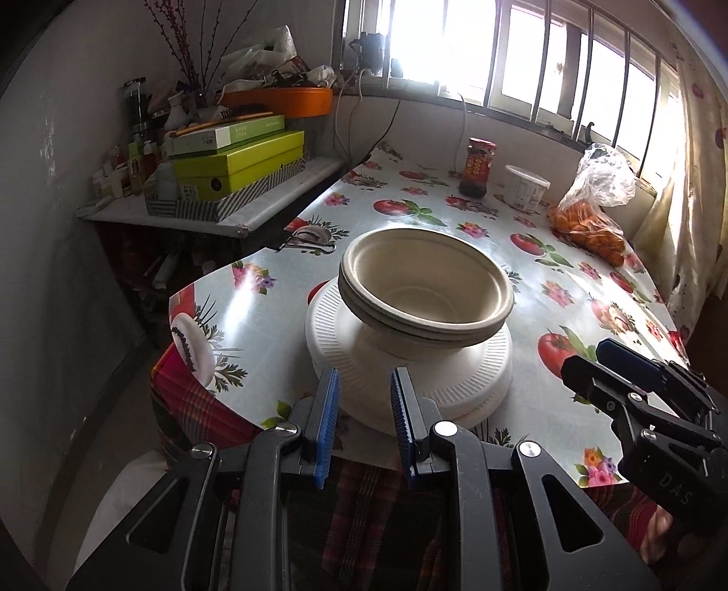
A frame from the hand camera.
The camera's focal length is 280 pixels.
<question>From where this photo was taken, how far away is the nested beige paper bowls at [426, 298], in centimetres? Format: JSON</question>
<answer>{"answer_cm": 24.8}</answer>
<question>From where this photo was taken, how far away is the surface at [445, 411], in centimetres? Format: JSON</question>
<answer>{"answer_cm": 16.9}</answer>
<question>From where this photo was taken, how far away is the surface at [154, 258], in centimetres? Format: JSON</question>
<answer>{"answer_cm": 75.2}</answer>
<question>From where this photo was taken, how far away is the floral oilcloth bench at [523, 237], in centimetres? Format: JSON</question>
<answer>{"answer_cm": 44.5}</answer>
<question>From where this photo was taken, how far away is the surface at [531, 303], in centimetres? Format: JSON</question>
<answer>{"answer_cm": 30.3}</answer>
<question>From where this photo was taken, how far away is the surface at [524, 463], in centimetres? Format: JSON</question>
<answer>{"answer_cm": 5.9}</answer>
